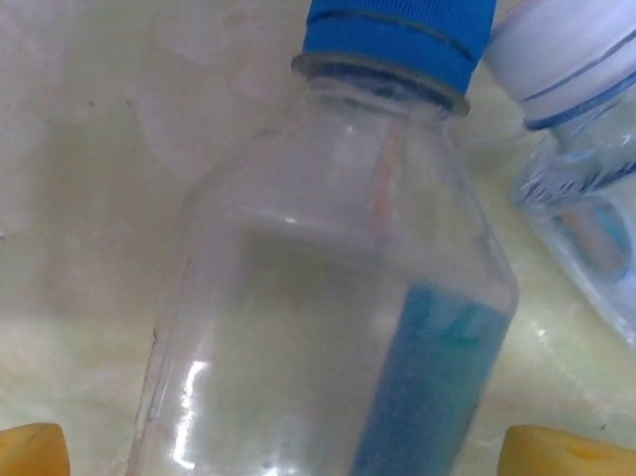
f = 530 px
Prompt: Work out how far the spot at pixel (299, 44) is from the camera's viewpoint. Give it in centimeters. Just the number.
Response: 11.7

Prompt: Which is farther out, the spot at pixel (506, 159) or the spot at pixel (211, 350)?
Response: spot at pixel (506, 159)

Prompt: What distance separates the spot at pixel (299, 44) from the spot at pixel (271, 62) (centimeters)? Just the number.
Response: 0.7

